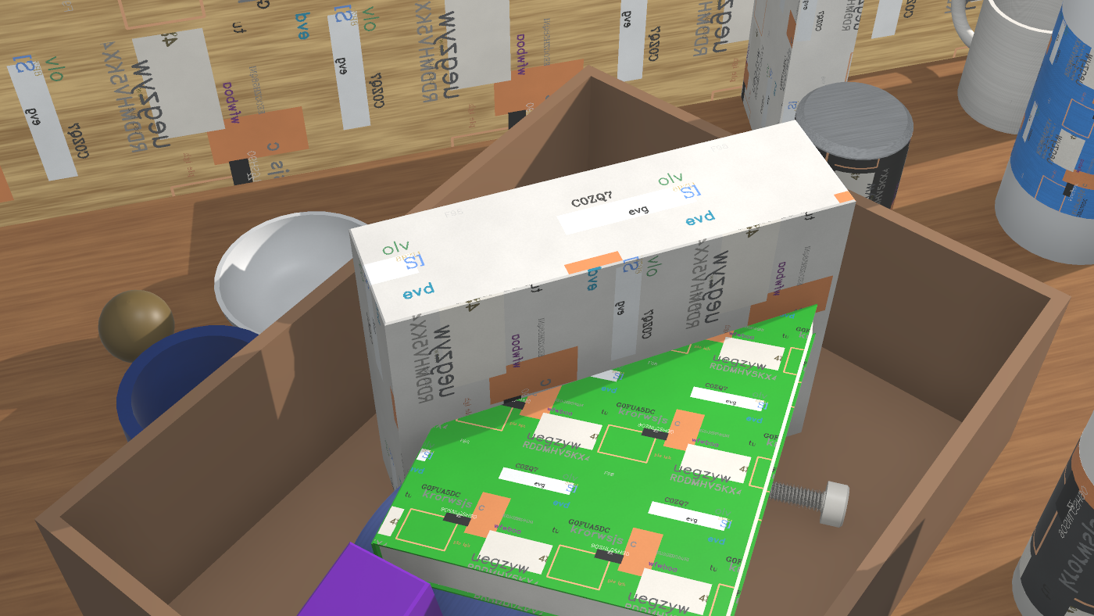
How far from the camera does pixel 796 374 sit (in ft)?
2.107

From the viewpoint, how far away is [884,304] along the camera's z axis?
0.747m

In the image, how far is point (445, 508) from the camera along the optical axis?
1.974ft

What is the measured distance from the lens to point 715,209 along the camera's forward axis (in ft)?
2.038

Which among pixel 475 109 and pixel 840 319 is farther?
pixel 475 109

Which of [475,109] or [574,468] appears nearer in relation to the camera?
[574,468]

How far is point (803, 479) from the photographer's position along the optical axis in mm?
739

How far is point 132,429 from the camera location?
70.4 centimetres

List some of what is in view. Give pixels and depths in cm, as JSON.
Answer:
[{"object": "bolt", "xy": [825, 500], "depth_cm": 70.4}, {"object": "ball", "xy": [134, 324], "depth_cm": 76.7}]

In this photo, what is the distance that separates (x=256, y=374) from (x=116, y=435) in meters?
0.154

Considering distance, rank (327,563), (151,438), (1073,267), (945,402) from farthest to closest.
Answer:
(1073,267), (945,402), (327,563), (151,438)

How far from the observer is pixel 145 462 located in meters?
0.615

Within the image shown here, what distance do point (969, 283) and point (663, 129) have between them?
0.630 ft

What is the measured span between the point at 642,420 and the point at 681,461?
0.099 feet

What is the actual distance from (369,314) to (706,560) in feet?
0.620

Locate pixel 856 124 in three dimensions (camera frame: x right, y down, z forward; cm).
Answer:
(17.3, -10.3, 75.5)

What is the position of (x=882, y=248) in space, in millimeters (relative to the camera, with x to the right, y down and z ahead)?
(180, -32, 722)

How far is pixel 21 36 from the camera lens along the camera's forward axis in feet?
3.427
